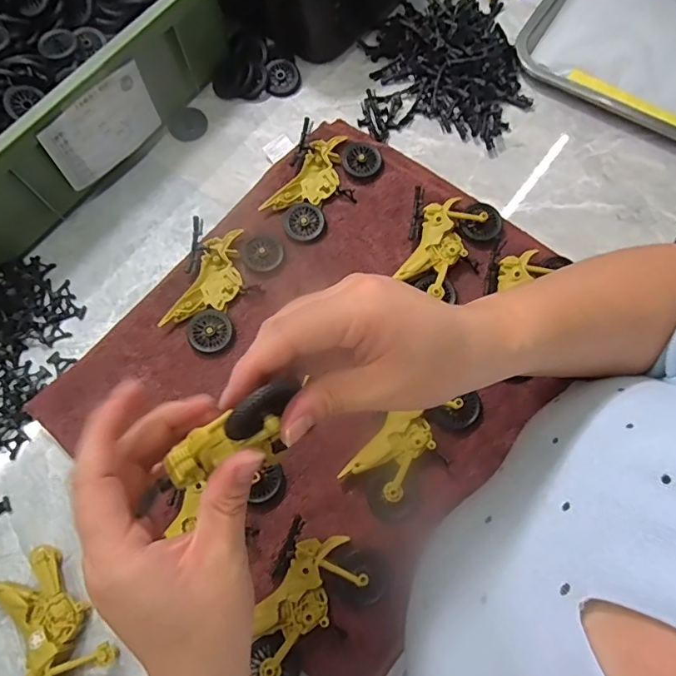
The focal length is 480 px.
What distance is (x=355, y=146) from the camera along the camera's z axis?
1.514 feet

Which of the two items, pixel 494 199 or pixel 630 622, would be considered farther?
pixel 494 199

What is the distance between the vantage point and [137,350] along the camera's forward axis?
1.349 feet

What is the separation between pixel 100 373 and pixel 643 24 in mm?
656

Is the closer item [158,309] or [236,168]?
[158,309]

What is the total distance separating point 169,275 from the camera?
43.3 centimetres

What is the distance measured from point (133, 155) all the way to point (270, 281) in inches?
8.08

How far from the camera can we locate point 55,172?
42.5cm

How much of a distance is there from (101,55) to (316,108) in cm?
19.7

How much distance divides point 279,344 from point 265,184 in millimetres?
303

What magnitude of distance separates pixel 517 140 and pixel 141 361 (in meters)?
0.41

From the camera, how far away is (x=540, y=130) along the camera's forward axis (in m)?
0.48

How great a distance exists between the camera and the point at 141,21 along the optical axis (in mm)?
413

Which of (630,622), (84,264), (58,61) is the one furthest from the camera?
(58,61)

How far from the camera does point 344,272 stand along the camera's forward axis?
16.86 inches

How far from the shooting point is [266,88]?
0.51m

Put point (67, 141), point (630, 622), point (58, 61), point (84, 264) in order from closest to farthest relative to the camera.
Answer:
1. point (630, 622)
2. point (67, 141)
3. point (84, 264)
4. point (58, 61)

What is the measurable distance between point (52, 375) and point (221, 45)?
1.192 feet

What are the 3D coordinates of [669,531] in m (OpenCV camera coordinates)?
(0.142, 0.083, 0.196)

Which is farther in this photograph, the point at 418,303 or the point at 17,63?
the point at 17,63

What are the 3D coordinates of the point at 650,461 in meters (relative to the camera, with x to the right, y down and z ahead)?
(0.151, 0.060, 0.222)

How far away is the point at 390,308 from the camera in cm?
19.9

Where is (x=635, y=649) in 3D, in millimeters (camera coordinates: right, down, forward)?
(119, 124, 181)
